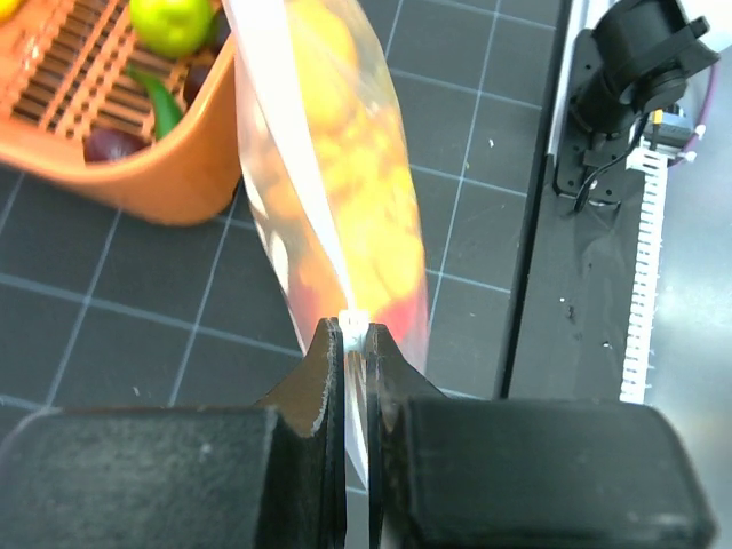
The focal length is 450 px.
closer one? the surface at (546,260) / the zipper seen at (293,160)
the zipper seen at (293,160)
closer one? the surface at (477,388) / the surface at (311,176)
the surface at (311,176)
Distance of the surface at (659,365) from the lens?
43.0 centimeters
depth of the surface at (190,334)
41.8 centimeters
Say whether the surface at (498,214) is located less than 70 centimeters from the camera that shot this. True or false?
true
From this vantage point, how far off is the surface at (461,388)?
41.9 centimeters
